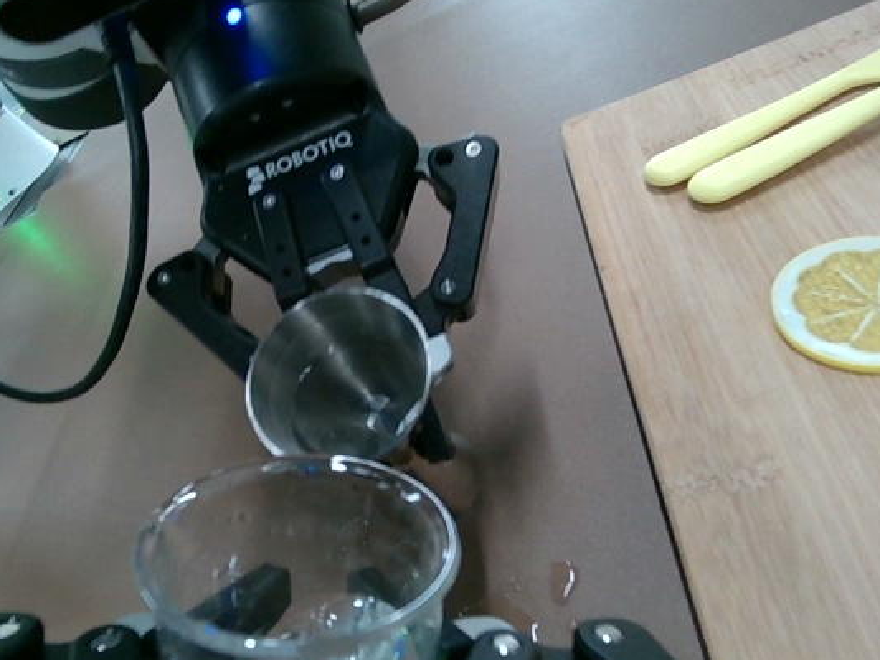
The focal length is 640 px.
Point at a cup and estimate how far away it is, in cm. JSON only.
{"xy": [294, 575], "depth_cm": 14.5}
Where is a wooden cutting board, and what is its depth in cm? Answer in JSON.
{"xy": [768, 439], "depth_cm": 20.7}
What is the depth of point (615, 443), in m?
0.250
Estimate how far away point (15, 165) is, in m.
0.823
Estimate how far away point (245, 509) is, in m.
0.137
